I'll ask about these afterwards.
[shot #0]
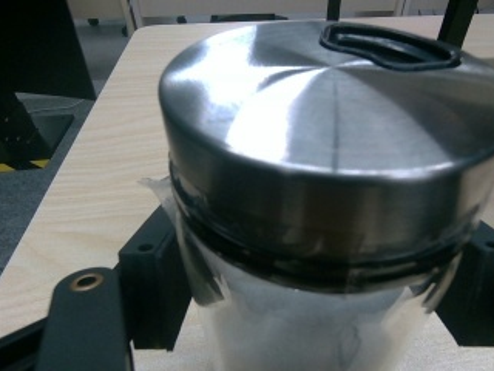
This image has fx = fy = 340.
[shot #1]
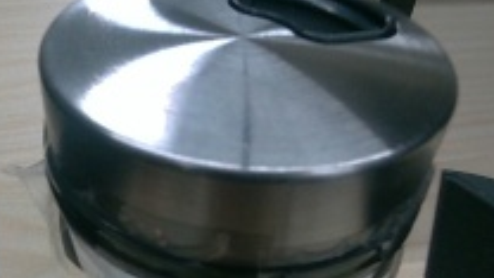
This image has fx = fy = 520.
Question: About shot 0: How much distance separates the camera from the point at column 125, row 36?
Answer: Roughly 221 centimeters from the viewpoint.

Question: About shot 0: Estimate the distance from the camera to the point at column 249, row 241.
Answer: The camera is 5 centimeters from the point at column 249, row 241.

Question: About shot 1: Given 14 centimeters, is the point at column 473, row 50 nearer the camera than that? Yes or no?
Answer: no

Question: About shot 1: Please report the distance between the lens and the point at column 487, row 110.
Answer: Estimated at 30 centimeters.

